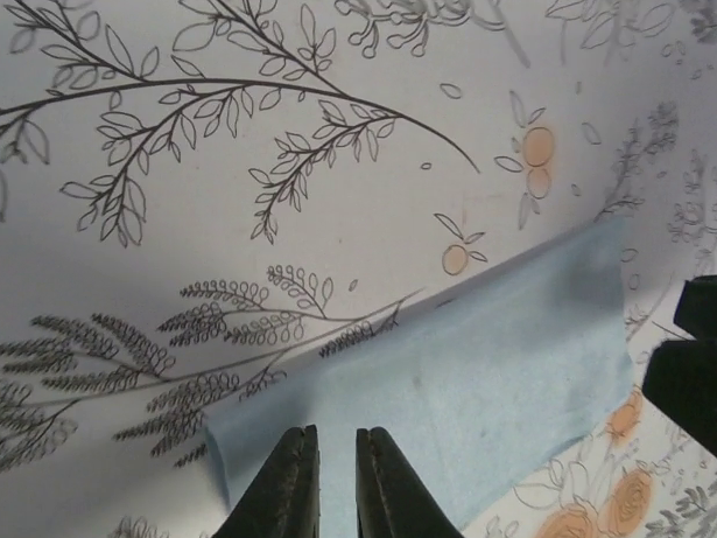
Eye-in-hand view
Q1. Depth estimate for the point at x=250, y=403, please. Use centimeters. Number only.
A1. 10.6

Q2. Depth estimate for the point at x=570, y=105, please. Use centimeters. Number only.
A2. 15.0

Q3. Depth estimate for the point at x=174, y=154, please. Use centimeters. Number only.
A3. 9.2

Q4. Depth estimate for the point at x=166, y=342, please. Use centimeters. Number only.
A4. 9.5

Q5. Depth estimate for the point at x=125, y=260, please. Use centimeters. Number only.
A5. 8.9

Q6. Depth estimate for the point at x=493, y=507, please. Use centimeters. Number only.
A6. 15.4

